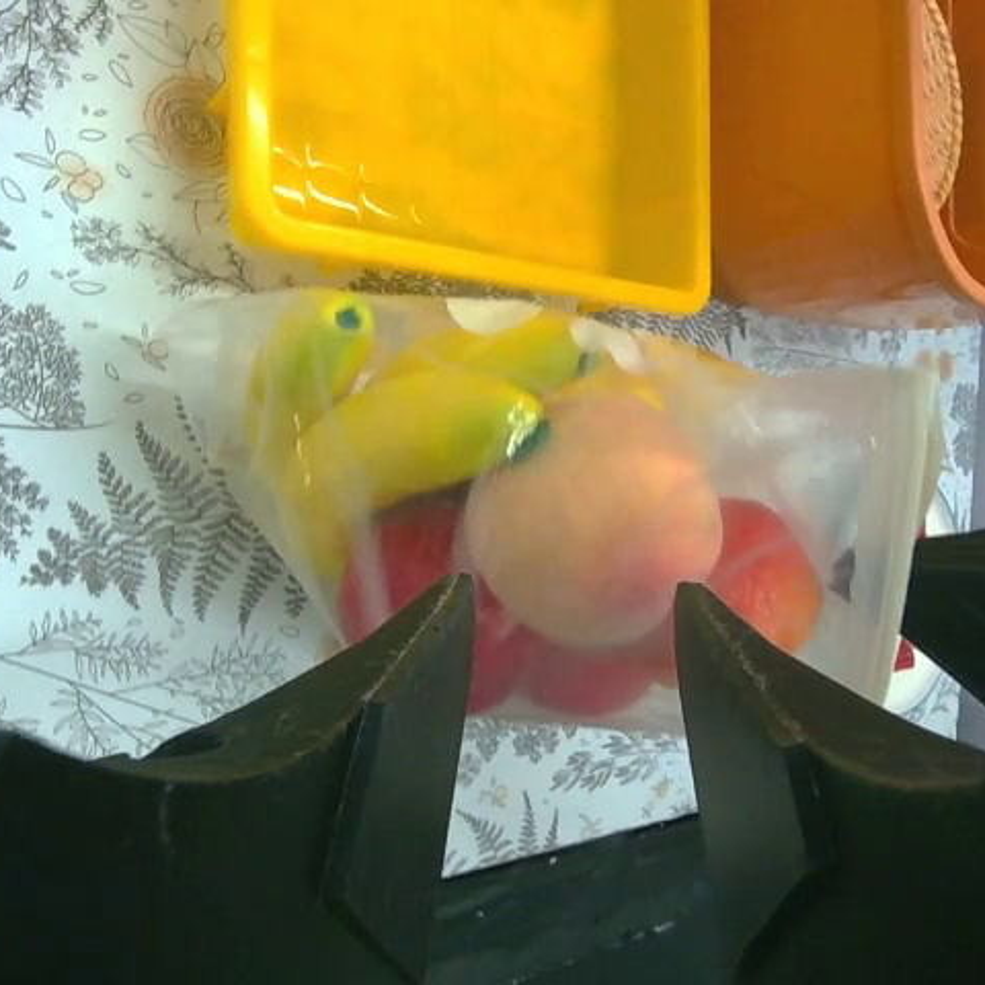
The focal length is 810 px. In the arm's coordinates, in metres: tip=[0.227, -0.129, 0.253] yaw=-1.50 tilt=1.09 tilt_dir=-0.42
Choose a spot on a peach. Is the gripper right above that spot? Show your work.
Peach: pixel (583, 534)
Going straight down, the gripper lands at: (180, 550)
Offset right in the picture ≈ 0.040 m
Offset up in the picture ≈ 0.010 m
Picture right, in the arm's axes = (cos(yaw), sin(yaw)) = (cos(-1.50), sin(-1.50)) = (0.071, -0.997)
Picture up, in the arm's axes = (-sin(yaw), cos(yaw)) = (0.997, 0.071)
Move = offset right × picture right + offset up × picture up = 0.040 × (0.071, -0.997) + 0.010 × (0.997, 0.071) = (0.013, -0.039) m
Target = tip + move = (0.227, -0.129) + (0.013, -0.039) = (0.240, -0.168) m
Distance to move = √(0.013² + (-0.039)²) = 0.041 m
Lined up (within 0.02 m)? 0.041 ≥ 0.02, so no
